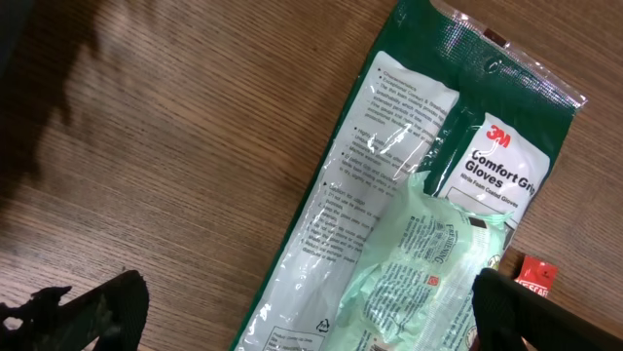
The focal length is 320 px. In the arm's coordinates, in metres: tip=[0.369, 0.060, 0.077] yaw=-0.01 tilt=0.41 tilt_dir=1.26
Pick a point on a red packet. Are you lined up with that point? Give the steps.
Red packet: at (537, 274)
Where the gripper would land: (293, 232)
Gap right in the picture ≈ 0.157 m
Gap up in the picture ≈ -0.035 m
Picture right, in the arm's axes = (cos(yaw), sin(yaw)) = (cos(-0.01), sin(-0.01)) = (1.000, -0.010)
Picture up, in the arm's axes = (-sin(yaw), cos(yaw)) = (0.010, 1.000)
Move = gap right × picture right + gap up × picture up = 0.157 × (1.000, -0.010) + (-0.035) × (0.010, 1.000) = (0.157, -0.037) m
New position = tip + move = (0.369, 0.060) + (0.157, -0.037) = (0.526, 0.023) m
Length of the move = √(0.157² + (-0.037)²) = 0.161 m
Lined up (within 0.02 m)? 0.161 ≥ 0.02, so no
